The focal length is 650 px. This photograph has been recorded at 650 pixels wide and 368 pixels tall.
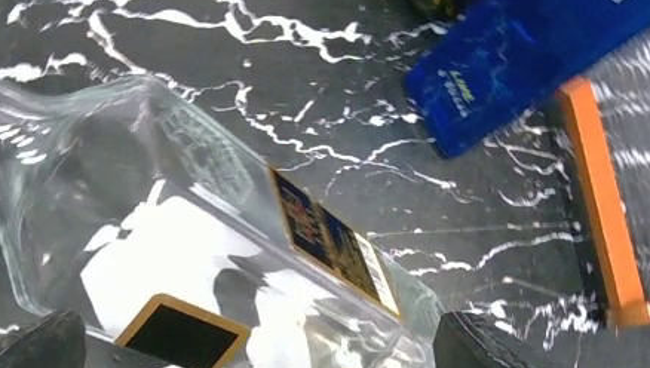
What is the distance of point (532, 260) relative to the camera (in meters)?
0.39

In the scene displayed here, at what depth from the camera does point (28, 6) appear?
34.0cm

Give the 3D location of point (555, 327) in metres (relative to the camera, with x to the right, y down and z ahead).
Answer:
(0.137, 0.086, 0.383)

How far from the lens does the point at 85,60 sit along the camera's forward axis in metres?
0.34

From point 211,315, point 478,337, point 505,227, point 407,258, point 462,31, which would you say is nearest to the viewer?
point 478,337

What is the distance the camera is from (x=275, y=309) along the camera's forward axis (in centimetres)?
21.6

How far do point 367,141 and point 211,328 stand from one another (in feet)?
0.64

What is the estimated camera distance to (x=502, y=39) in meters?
0.32

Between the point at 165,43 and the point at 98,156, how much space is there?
0.19 m

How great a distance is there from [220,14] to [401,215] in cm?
15.4

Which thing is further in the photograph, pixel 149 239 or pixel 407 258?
pixel 407 258

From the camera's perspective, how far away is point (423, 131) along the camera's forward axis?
0.39m

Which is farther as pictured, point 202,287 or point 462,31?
point 462,31

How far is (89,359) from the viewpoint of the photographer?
0.30m

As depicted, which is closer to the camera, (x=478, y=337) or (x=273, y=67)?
(x=478, y=337)

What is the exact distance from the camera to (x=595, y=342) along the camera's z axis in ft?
1.27

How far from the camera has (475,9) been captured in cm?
32.6

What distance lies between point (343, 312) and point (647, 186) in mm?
296

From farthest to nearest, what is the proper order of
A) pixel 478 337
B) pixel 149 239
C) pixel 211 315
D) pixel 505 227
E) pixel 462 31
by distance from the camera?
pixel 505 227
pixel 462 31
pixel 211 315
pixel 149 239
pixel 478 337

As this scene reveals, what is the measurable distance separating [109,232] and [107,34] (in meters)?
0.20

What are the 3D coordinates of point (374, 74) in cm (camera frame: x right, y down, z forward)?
(2.9, -6.4, 39.5)

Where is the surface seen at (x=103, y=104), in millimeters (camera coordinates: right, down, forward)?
(-62, -22, 180)

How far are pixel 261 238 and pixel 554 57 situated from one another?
6.67 inches
